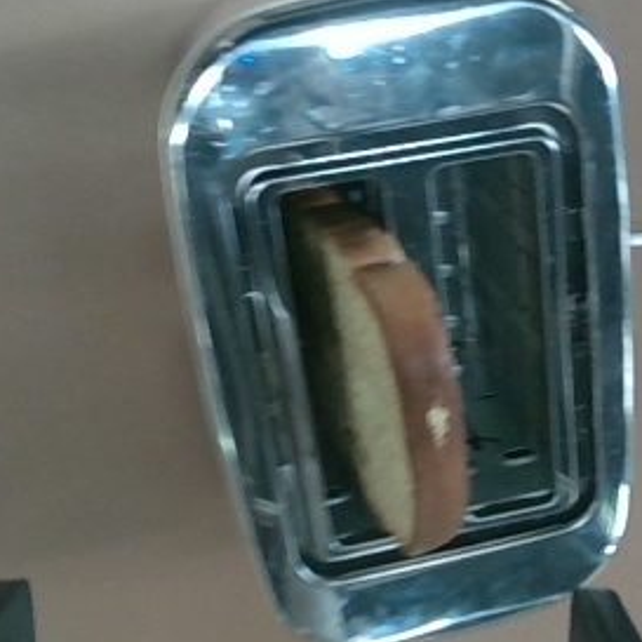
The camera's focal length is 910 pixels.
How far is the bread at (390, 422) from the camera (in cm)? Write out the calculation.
Real size ≈ 11.6 cm
Endpoints: (352, 208), (414, 552)
Size in pixels = √((414 − 352)² + (552 − 208)²) = 350 px
Depth = focal length × real size ÷ size in pixels = 910 × 11.6 ÷ 350 = 30.2 cm
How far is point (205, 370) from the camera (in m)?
0.32
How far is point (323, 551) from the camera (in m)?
0.34
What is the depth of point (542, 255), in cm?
32.6
